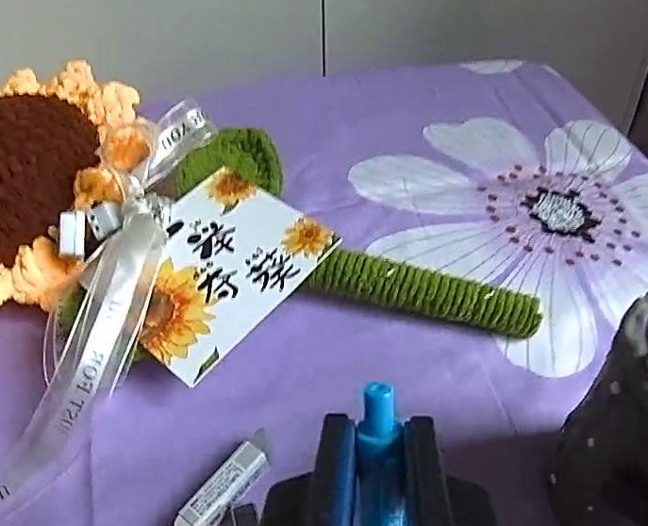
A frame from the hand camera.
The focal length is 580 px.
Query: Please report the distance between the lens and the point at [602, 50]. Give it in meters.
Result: around 0.763 m
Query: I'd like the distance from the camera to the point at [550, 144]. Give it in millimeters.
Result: around 405 mm
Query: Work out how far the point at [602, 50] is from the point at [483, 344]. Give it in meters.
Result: around 0.691 m
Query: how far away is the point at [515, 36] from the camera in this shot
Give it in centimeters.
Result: around 71.8 cm
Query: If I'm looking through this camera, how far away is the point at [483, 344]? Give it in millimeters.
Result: around 283 mm
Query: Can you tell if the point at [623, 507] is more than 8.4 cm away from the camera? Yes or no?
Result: yes
